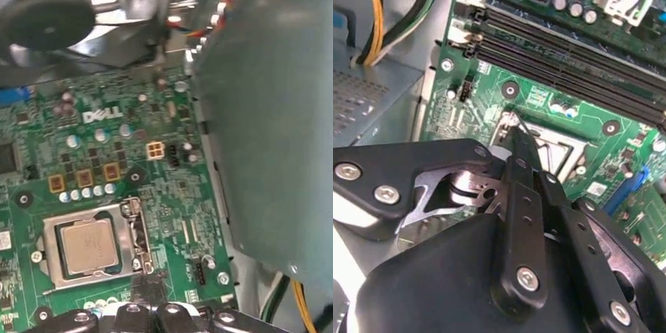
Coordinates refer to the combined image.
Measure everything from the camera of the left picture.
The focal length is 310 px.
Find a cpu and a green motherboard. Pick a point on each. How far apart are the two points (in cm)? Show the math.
Cpu: pixel (89, 247), depth ≈ 19.5 cm
Green motherboard: pixel (73, 168), depth ≈ 20.5 cm
Offset in the image plane ≈ 5.1 cm
Depth offset = 20.5 − 19.5 = 1.0 cm
Total distance = √(offset in the image plane² + depth offset²) = √(5.1² + 1.0²) = 5.2 cm
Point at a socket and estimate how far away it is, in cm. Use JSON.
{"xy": [50, 275], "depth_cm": 19.7}
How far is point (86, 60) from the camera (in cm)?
15.9
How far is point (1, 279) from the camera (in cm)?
19.7
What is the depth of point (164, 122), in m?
0.212
